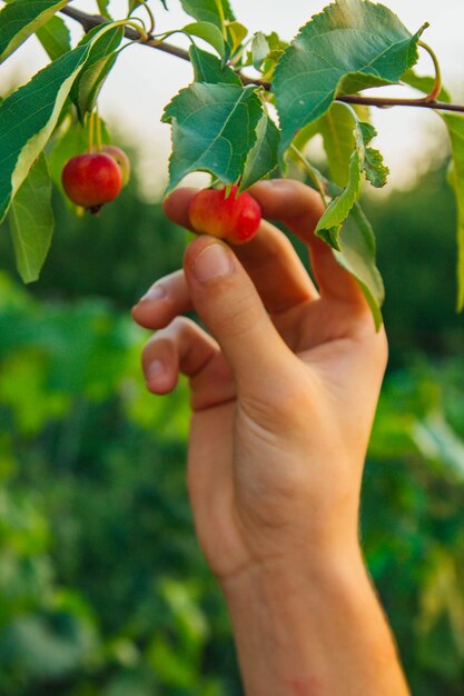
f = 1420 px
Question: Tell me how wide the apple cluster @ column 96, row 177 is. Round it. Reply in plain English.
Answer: For the apple cluster @ column 96, row 177, the width is 3 centimetres.

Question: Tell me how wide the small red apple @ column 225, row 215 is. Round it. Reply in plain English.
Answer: For the small red apple @ column 225, row 215, the width is 3 centimetres.

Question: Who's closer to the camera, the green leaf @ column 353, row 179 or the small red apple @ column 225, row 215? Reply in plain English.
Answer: Between the green leaf @ column 353, row 179 and the small red apple @ column 225, row 215, the one closer to the camera is the green leaf.

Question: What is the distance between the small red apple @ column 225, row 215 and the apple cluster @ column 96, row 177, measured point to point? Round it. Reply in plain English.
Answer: The real-world distance between the small red apple @ column 225, row 215 and the apple cluster @ column 96, row 177 is approximately 6 centimetres.

